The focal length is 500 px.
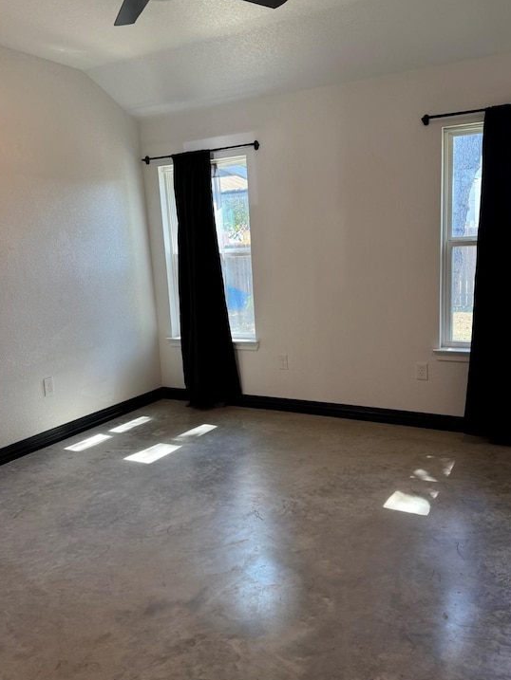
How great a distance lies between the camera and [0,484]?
10.6 ft

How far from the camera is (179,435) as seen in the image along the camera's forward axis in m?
3.93

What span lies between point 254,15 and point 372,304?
6.92 feet

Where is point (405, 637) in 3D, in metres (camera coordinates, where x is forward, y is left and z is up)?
(1.79, -0.54, -1.07)

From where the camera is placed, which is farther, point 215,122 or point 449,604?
point 215,122

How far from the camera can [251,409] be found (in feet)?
14.7

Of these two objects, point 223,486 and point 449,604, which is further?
point 223,486

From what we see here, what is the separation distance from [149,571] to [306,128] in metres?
3.24

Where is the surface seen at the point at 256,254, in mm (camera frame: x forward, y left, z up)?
(4262, -14, 727)

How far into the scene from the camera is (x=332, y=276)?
156 inches

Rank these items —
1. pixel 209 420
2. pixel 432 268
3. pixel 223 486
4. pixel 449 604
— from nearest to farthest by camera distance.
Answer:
pixel 449 604
pixel 223 486
pixel 432 268
pixel 209 420

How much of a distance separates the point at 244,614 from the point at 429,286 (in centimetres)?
257

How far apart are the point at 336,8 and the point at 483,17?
2.88 feet

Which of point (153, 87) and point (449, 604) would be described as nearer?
point (449, 604)

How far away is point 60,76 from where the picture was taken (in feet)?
12.6

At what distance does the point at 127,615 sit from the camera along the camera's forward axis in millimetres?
1995

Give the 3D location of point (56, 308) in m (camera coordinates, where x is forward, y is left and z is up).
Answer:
(3.90, 1.53, 0.24)

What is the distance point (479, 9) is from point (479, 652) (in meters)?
3.29

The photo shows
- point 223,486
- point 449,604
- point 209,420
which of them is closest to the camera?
point 449,604

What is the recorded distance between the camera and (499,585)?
202 cm

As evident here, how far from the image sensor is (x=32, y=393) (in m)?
3.74

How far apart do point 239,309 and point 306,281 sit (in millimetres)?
748

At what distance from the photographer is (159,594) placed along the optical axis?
82.9 inches
